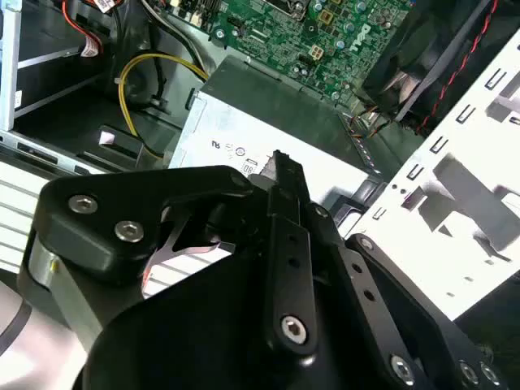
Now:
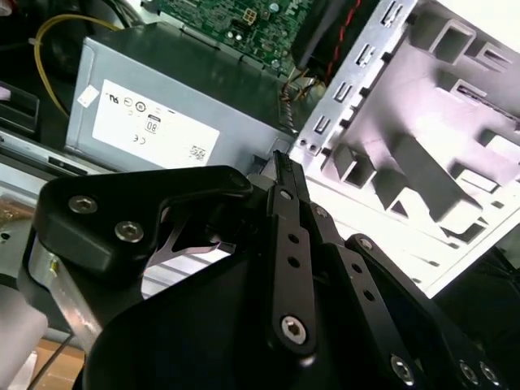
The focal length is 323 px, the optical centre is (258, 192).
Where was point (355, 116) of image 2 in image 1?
hidden
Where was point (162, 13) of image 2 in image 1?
[229, 47]
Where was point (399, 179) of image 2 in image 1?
[446, 203]
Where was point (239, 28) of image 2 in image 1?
[304, 62]
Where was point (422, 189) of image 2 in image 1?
[477, 217]
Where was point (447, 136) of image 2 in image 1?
[492, 161]
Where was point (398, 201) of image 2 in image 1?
[444, 223]
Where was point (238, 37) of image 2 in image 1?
[304, 72]
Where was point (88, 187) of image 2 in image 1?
on the gripper
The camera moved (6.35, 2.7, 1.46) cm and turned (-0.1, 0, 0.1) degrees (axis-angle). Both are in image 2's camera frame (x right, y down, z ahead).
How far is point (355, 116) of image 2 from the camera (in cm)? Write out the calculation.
Same point in image 1: hidden, so can't triangulate
Depth by eye ≈ 35.8 cm
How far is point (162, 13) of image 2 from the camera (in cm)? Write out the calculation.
Same point in image 1: (229, 47)
Lens distortion: small
Without the rotation = (229, 47) rotated by (0.1, 0, -0.1) degrees = (229, 46)
Parallax in x = 229 - 162 = 67 px
Pixels from centre = 229 - 258 = -29 px
Depth = (focal length × move right - pixels from centre × move ahead) / parallax = (323 × 6.35 - (-29) × 1.46) / 67 = (2051.05 - (-42.34)) / 67 = 2093.39 / 67 = 31.2 cm
